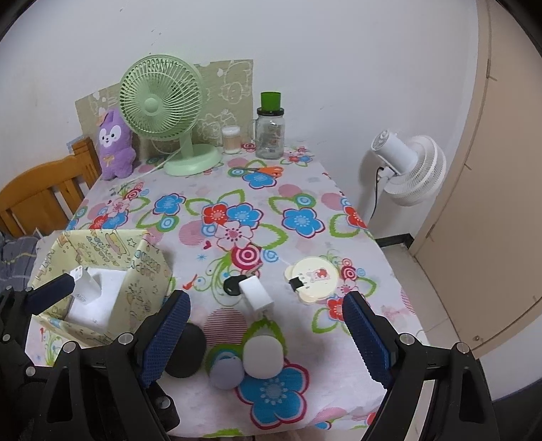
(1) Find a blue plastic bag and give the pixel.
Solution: I can't answer that: there isn't a blue plastic bag in the photo.
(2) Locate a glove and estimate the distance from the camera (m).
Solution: I don't see any glove in this image.
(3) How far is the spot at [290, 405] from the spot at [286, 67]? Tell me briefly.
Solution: As the crow flies, the spot at [290, 405] to the spot at [286, 67] is 0.774 m.
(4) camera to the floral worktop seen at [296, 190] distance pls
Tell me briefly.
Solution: The range from the camera to the floral worktop seen at [296, 190] is 0.489 m.
